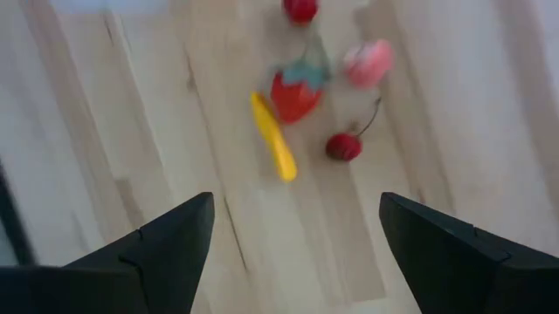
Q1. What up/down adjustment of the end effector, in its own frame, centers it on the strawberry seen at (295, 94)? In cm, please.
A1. Up by 3.1 cm

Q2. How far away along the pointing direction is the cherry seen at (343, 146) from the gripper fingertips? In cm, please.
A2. ~7.7 cm

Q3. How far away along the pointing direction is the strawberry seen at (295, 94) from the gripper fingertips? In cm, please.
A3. ~7.3 cm

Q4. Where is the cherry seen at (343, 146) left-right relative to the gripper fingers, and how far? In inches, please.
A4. Right by 1.2 in

